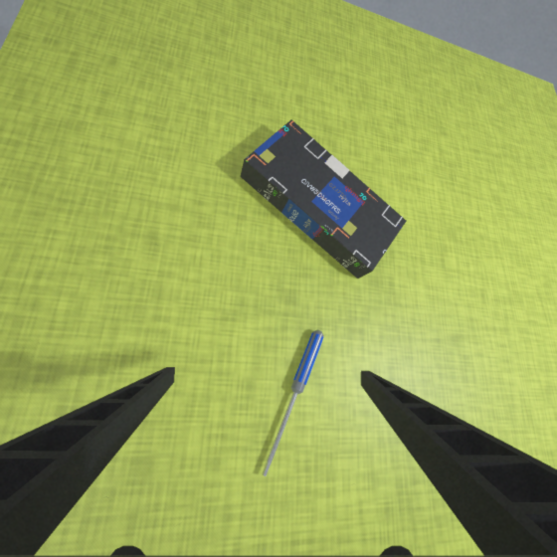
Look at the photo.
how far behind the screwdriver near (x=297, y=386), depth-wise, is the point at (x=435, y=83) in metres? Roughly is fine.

0.21 meters

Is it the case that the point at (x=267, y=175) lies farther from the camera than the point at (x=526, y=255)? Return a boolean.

false

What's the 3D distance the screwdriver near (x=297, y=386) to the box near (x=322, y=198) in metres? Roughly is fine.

0.19 meters

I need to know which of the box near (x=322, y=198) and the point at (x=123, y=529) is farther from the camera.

the box near (x=322, y=198)

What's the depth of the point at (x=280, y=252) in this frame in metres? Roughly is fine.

0.30 meters

